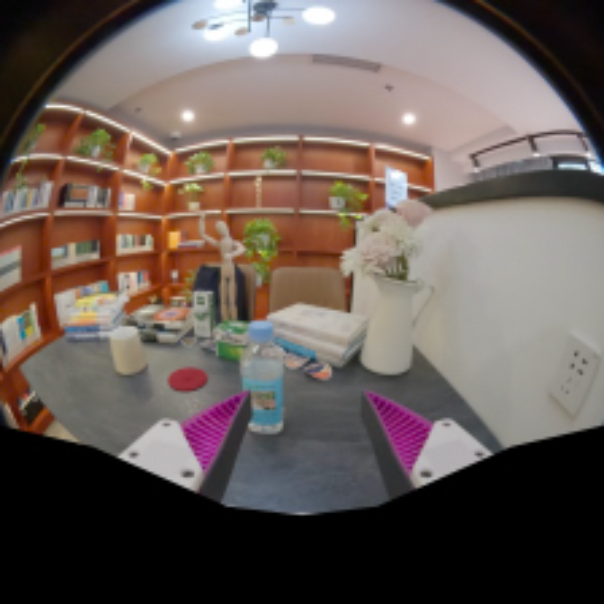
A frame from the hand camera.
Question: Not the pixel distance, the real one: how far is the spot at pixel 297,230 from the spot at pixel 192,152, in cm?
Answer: Around 174.4 centimeters.

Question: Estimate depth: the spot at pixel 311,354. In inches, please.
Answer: Approximately 21.5 inches.

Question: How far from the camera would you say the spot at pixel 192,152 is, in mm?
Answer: The depth is 2277 millimeters.

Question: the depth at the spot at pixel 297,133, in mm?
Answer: Looks like 2148 millimeters.

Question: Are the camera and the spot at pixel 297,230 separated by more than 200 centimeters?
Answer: Yes

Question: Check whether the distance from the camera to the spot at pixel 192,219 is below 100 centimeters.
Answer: No

